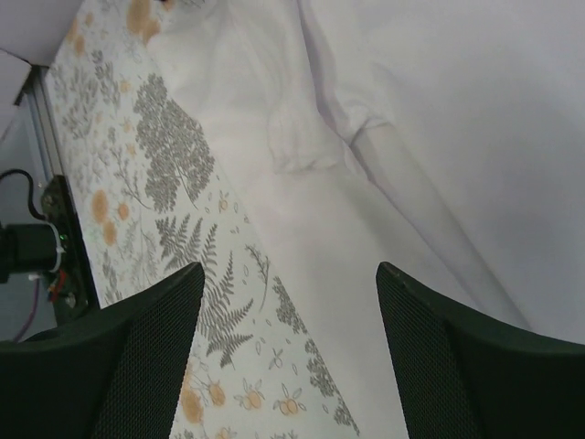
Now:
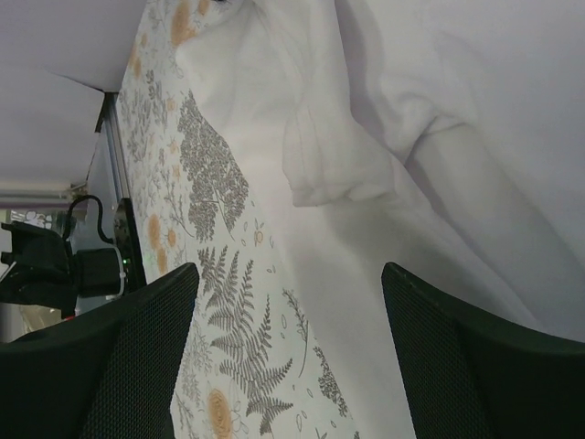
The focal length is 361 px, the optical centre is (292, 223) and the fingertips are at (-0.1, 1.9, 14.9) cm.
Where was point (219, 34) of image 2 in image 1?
[193, 33]
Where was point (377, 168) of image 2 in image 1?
[334, 148]
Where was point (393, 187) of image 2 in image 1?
[343, 161]
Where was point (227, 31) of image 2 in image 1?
[200, 32]
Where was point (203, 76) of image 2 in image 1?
[176, 66]
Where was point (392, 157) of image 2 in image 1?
[343, 142]
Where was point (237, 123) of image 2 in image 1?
[211, 110]
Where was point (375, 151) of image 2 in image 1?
[333, 137]
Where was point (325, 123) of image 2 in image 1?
[301, 115]
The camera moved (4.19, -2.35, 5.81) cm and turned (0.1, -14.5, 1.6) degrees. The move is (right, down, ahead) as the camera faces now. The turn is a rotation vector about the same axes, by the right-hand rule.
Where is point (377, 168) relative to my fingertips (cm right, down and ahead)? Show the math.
Same point in image 1: (334, 148)
Lens distortion: small
Corrected for the turn = (334, 148) rotated by (-0.1, 14.5, -1.6) degrees = (429, 141)
Disparity in x = 429 - 377 = 52 px
Pixels from centre = 429 - 292 = 137 px
Depth = (focal length * move right - pixels from centre * move ahead) / disparity = (361 * 4.19 - 137 * 5.81) / 52 = (1512.59 - 795.97) / 52 = 716.62 / 52 = 13.8 cm
Right of the camera = (x - centre x) * depth / focal length = (377 - 292) * 13.8 / 361 = 3.2 cm
Down from the camera = (y - centre y) * depth / focal length = (168 - 223) * 13.8 / 361 = -2.1 cm
Offset = (right, down, depth) - fingertips = (3.2, -2.1, 13.8) - (-0.1, 1.9, 14.9) = (3.3, -4.0, -1.1) cm
Between the fingers? no
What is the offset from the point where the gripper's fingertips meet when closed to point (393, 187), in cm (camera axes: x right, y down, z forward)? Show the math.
Same point in image 1: (343, 161)
Lens distortion: small
Corrected for the turn = (343, 161) rotated by (-0.1, 14.5, -1.6) degrees = (440, 154)
Disparity in x = 440 - 393 = 47 px
Pixels from centre = 440 - 292 = 148 px
Depth = (focal length * move right - pixels from centre * move ahead) / disparity = (361 * 4.19 - 148 * 5.81) / 47 = (1512.59 - 859.88) / 47 = 652.71 / 47 = 13.9 cm
Right of the camera = (x - centre x) * depth / focal length = (393 - 292) * 13.9 / 361 = 3.9 cm
Down from the camera = (y - centre y) * depth / focal length = (187 - 223) * 13.9 / 361 = -1.4 cm
Offset = (right, down, depth) - fingertips = (3.9, -1.4, 13.9) - (-0.1, 1.9, 14.9) = (4.0, -3.3, -1.0) cm
Between the fingers? no
